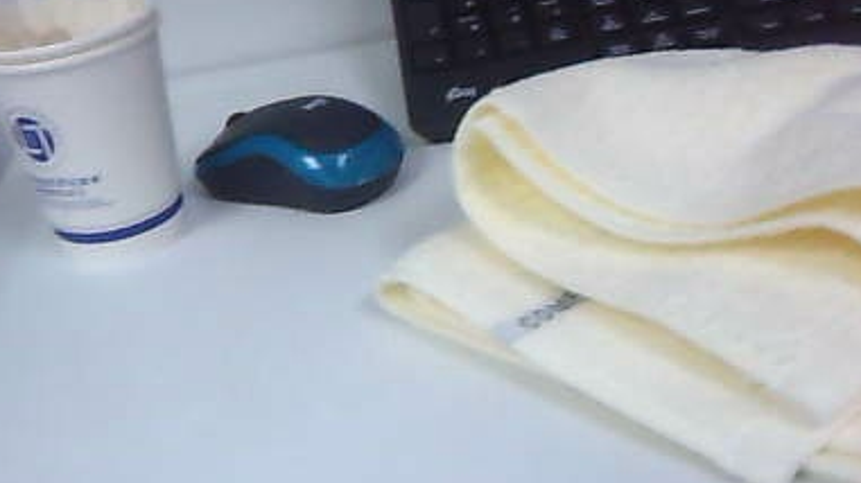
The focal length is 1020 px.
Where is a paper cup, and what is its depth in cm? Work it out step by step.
Pixel: (66, 64)
Edge pixels: (7, 135), (168, 111)
Size in pixels = √((168 - 7)² + (135 - 111)²) = 163 px
Physical size ≈ 6.1 cm
Distance = focal length × physical size / size in pixels = 1020 × 6.1 / 163 = 38.2 cm
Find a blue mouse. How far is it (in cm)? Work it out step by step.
Pixel: (317, 154)
Edge pixels: (216, 139), (400, 164)
Size in pixels = √((400 - 216)² + (164 - 139)²) = 186 px
Physical size ≈ 8.0 cm
Distance = focal length × physical size / size in pixels = 1020 × 8.0 / 186 = 43.9 cm
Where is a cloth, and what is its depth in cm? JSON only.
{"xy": [801, 301], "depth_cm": 27.0}
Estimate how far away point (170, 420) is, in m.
0.322
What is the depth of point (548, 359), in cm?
29.6
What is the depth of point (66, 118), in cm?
37.4
